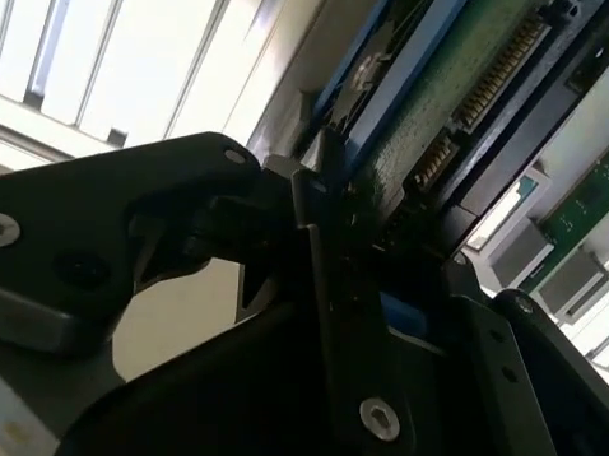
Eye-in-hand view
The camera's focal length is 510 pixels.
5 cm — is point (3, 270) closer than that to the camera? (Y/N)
N
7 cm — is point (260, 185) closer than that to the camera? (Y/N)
N
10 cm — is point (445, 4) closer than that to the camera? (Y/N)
N
